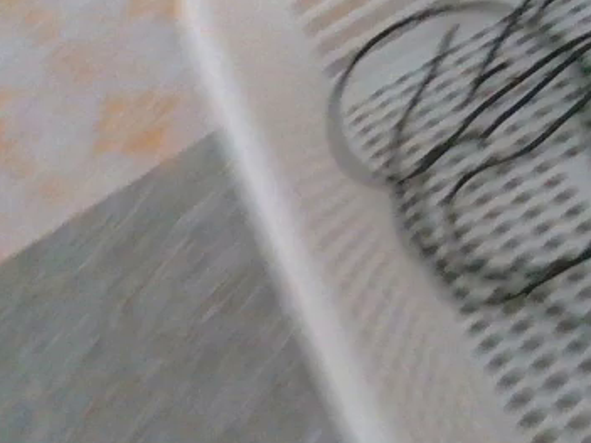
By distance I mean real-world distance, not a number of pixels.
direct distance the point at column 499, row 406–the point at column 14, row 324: 30.4cm
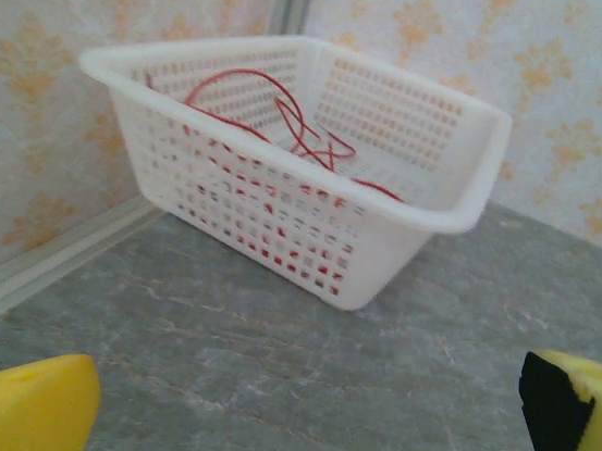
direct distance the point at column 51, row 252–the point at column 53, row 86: 11.0cm
